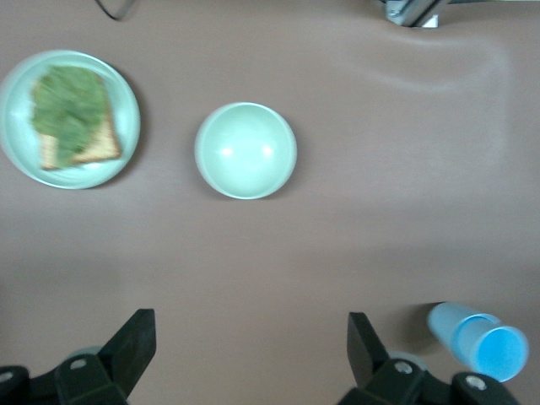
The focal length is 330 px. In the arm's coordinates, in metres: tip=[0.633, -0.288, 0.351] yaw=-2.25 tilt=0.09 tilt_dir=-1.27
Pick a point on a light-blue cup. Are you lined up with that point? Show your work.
Light-blue cup: at (492, 348)
Spot straight below the gripper: (255, 243)
Error right in the picture ≈ 0.323 m
Error up in the picture ≈ -0.144 m
Picture right, in the arm's axes = (cos(yaw), sin(yaw)) = (cos(-2.25), sin(-2.25)) = (-0.628, -0.778)
Picture up, in the arm's axes = (-sin(yaw), cos(yaw)) = (0.778, -0.628)
Move = error right × picture right + error up × picture up = 0.323 × (-0.628, -0.778) + (-0.144) × (0.778, -0.628) = (-0.315, -0.161) m
Target = tip + move = (0.633, -0.288) + (-0.315, -0.161) = (0.318, -0.449) m
Distance to move = √((-0.315)² + (-0.161)²) = 0.354 m
Lined up (within 0.02 m)? 0.354 ≥ 0.02, so no
